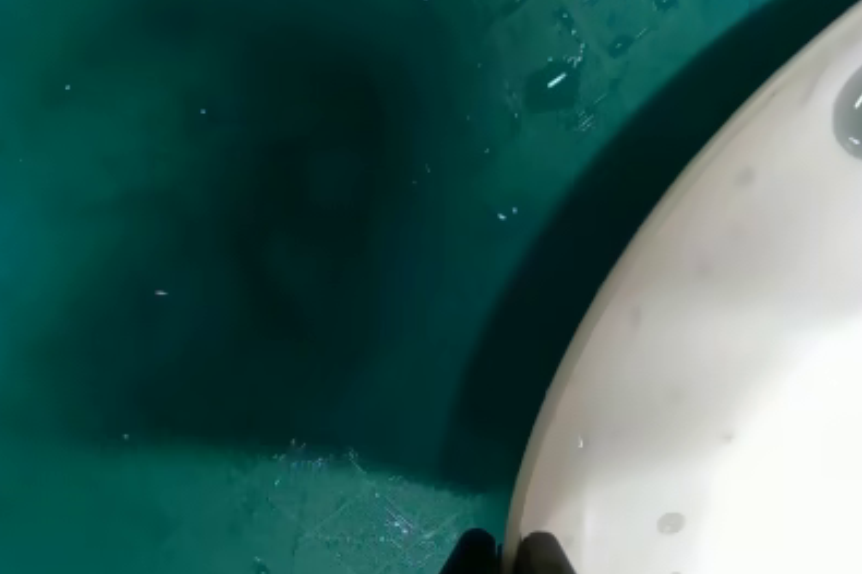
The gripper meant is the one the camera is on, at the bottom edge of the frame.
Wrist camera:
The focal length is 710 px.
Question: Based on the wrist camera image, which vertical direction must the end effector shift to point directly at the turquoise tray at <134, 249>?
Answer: up

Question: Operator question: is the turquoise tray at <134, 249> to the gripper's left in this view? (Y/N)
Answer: Y

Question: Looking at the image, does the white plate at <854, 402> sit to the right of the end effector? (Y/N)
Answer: Y

